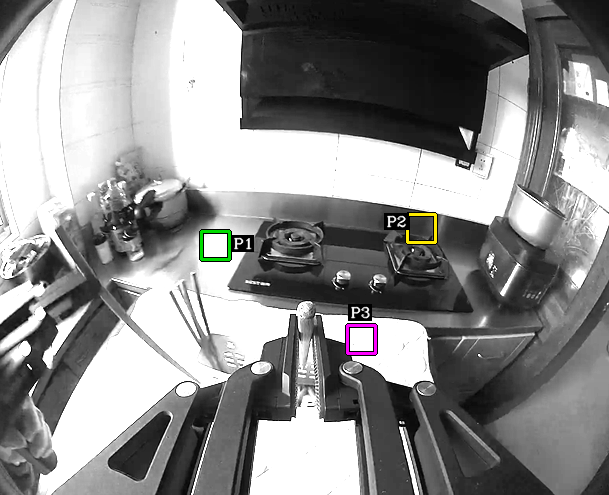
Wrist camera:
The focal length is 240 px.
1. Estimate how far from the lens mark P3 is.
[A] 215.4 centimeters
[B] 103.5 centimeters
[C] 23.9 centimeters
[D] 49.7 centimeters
D
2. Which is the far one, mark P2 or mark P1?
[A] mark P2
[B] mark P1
A
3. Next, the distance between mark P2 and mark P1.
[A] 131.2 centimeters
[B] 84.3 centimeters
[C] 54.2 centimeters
B
